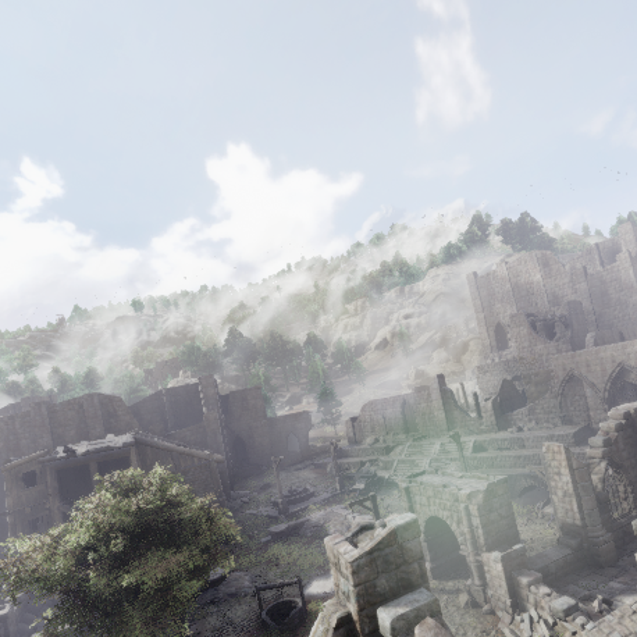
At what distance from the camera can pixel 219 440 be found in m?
44.1

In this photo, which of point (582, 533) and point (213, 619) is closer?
point (582, 533)

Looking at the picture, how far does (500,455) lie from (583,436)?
6534mm

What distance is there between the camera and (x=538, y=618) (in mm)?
14548

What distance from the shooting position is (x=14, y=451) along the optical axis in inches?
1656

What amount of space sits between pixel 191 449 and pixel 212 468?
2.04 m

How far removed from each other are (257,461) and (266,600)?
35.3m

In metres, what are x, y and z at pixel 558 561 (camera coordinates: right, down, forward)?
(10.38, 10.55, 17.45)

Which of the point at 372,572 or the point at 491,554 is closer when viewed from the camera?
the point at 372,572

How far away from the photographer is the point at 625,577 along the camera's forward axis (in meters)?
16.2

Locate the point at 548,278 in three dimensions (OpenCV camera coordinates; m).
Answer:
(29.49, -4.85, 54.64)

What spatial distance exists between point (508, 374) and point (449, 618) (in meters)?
42.6

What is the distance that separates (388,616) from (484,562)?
14.4 metres

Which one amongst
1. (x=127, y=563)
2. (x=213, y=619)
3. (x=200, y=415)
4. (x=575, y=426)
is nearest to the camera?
(x=127, y=563)

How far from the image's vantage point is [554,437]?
31999 millimetres

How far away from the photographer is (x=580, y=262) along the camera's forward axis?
60071 millimetres

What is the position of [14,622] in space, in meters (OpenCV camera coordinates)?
(-15.00, 15.25, 22.62)

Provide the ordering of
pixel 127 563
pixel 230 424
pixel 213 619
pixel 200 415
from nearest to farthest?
pixel 127 563 < pixel 213 619 < pixel 200 415 < pixel 230 424

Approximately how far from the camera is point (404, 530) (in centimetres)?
682

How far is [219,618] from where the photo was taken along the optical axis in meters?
21.9

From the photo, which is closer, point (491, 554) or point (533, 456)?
point (491, 554)

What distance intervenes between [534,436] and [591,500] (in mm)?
15998

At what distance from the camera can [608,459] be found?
773 inches
